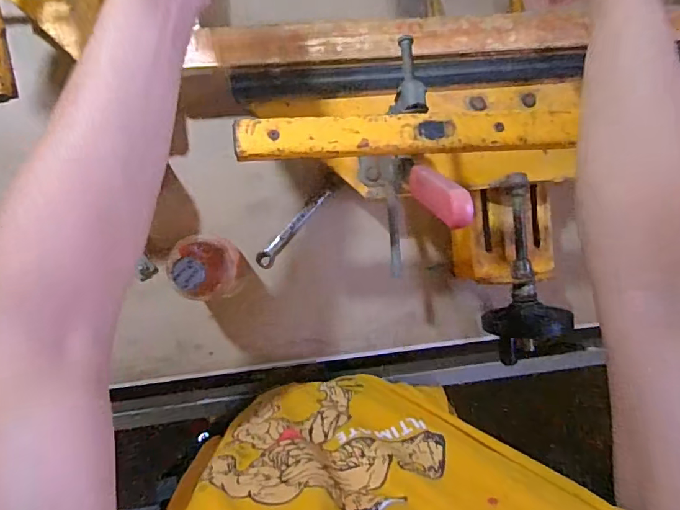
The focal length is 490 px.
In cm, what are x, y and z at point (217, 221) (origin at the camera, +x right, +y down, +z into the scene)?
(-14.8, -4.1, 59.0)

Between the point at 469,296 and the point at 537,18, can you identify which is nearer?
the point at 537,18

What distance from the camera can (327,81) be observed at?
53.4cm

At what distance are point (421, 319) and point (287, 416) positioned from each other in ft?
0.793

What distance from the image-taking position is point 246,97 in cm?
52.3

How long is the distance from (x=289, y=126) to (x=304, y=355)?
1.021 ft

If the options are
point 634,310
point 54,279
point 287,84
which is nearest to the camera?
point 54,279

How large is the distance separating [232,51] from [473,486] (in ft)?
1.476

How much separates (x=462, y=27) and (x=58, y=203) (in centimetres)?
45.1

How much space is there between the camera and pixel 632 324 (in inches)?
12.29

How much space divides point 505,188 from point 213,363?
15.77 inches

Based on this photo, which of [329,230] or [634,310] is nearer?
[634,310]

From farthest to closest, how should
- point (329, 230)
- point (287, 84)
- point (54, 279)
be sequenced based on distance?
point (329, 230)
point (287, 84)
point (54, 279)

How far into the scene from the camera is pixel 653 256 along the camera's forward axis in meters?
0.310

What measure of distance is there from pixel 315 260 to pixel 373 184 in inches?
4.72

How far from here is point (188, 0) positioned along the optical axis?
0.324 m

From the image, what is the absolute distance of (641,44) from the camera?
0.337 m

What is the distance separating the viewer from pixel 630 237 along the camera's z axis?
0.321 metres

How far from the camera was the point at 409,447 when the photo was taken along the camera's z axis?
367 millimetres

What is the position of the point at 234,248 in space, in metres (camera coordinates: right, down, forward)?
(-0.125, -0.008, 0.580)

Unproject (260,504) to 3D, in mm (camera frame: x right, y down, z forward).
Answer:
(-46, 144, 283)

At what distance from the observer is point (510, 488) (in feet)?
0.974
